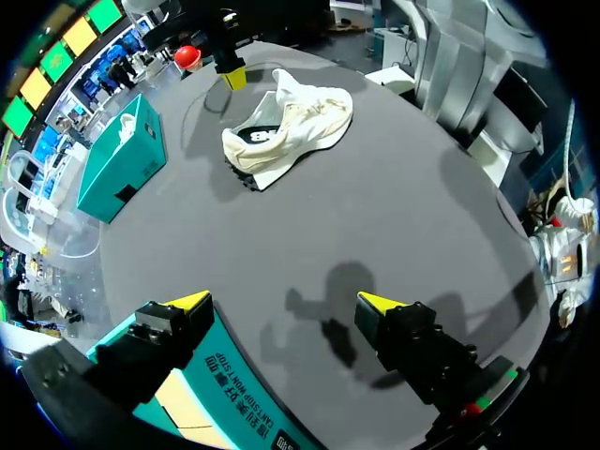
### What is the distance between the camera and point (x=277, y=71)?
A: 46 millimeters
B: 137 millimeters
C: 80 millimeters
D: 234 millimeters
D

### depth of point (x=158, y=117) relative to point (x=315, y=93), how much more
A: 61 millimeters
B: 555 millimeters
C: 266 millimeters
D: 127 millimeters
C

### I need to know: is point (x=231, y=354) over 100 millimeters from the camera?
A: Yes
B: No
A

### What's the range from the camera to point (x=171, y=308)?
A: 66 millimeters
B: 30 millimeters
C: 142 millimeters
D: 14 millimeters
A

### What distance is point (x=180, y=177) from the camera at?
A: 707 millimeters
B: 2107 millimeters
C: 1220 millimeters
D: 410 millimeters
D

### In this photo, does point (x=292, y=96) lie less than 100 millimeters from the point the shot was taken from?
A: No
B: Yes
A

### Measure how far point (x=277, y=71) and point (x=231, y=354) are from each other.
A: 198 millimeters
B: 427 millimeters
B

### How distant is point (x=171, y=308) from point (x=180, y=177)?
A: 236 millimeters
B: 433 millimeters
B

